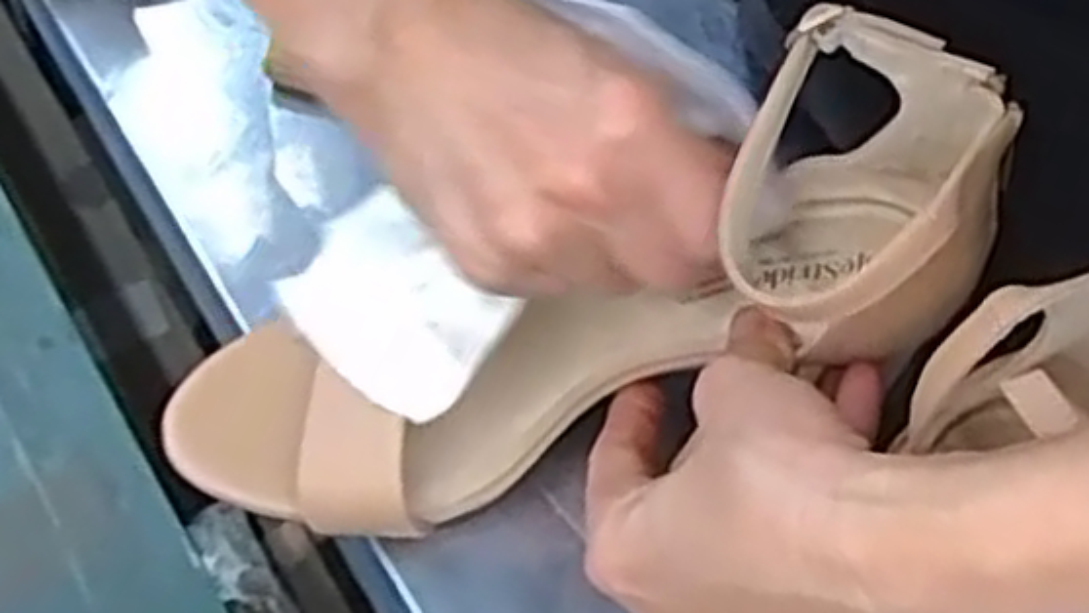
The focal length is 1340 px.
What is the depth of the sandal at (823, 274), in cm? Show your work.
Endpoints: (251, 513), (1002, 80)
True span ≈ 24.4 cm
Apparent span = √((1002 - 251)² + (513 - 80)²) = 867 px
Distance = focal length × true span / apparent span = 1340 × 24.4 / 867 = 37.7 cm
